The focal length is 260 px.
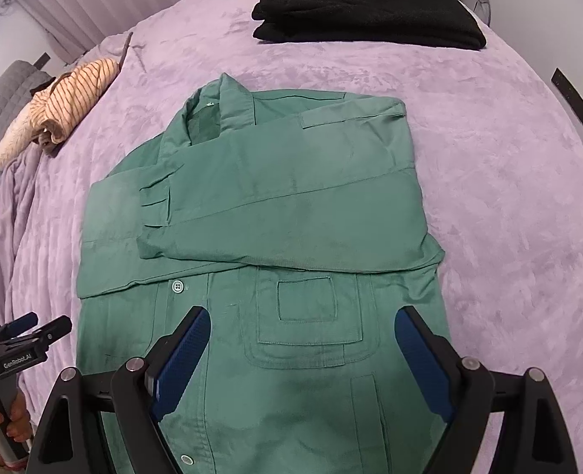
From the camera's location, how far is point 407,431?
16.5 cm

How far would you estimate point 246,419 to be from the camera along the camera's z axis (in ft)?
0.674

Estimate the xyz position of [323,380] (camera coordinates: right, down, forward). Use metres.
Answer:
(0.028, 0.130, 0.210)

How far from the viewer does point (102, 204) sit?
357mm

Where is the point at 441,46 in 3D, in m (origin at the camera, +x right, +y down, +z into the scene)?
(0.246, -0.321, 0.293)

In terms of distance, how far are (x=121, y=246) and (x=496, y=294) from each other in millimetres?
468

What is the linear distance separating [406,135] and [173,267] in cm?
31.6

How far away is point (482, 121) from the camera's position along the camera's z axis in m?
0.235

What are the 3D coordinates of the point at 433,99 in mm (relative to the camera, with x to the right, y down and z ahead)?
(182, -179, 267)

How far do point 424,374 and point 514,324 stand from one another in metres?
0.191

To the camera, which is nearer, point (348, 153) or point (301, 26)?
point (348, 153)

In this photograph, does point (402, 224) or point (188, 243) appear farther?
point (188, 243)

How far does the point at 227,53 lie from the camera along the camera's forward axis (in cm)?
41.6

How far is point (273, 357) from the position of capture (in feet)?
0.759

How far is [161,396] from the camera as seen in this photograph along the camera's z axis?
0.064 metres

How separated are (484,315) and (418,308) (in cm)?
7.0

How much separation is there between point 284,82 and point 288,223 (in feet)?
0.733

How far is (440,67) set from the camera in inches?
10.94

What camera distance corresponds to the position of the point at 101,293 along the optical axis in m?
0.310

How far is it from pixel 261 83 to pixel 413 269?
33.3cm

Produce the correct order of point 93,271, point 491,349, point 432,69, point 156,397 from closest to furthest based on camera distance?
point 156,397
point 491,349
point 432,69
point 93,271

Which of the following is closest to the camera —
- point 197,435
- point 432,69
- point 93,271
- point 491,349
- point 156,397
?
point 156,397

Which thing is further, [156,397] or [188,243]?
[188,243]
